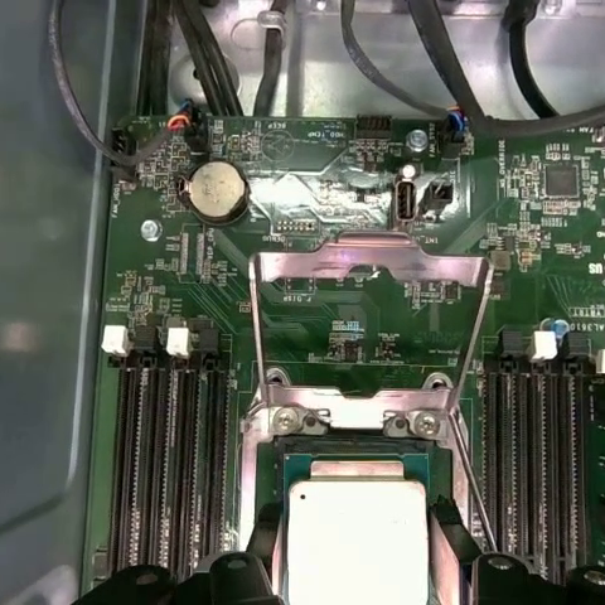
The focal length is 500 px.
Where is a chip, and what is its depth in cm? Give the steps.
Location: (561, 175)
Edge pixels: (561, 164), (561, 197)
Apparent size = 197 - 164 = 33 px
Real size ~ 1.2 cm
Depth = focal length * real size / apparent size = 500 * 1.2 / 33 = 18.2 cm
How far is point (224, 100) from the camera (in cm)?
19.7
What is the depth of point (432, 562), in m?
0.146
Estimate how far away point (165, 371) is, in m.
0.168
